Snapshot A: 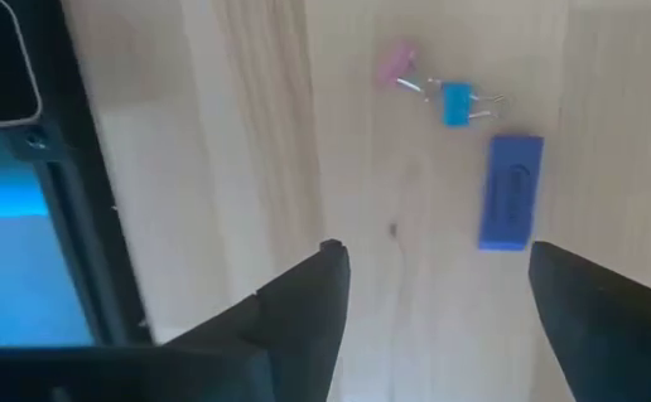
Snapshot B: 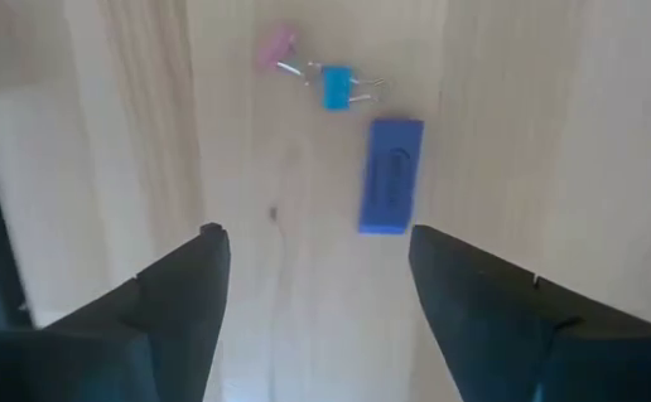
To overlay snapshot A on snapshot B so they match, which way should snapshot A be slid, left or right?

left

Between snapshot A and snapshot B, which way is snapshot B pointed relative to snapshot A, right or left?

right

